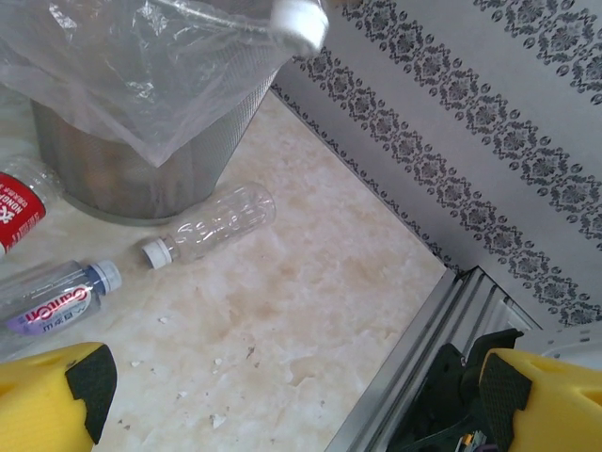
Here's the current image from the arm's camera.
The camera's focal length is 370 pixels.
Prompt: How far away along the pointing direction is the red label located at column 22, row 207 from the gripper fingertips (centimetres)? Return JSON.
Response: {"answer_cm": 24.6}

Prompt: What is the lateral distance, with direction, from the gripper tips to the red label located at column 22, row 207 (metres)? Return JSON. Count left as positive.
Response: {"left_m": 0.258}

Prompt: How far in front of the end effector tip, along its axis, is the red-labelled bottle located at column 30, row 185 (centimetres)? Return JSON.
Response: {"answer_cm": 26.6}

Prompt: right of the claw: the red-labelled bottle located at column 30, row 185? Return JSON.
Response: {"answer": false}

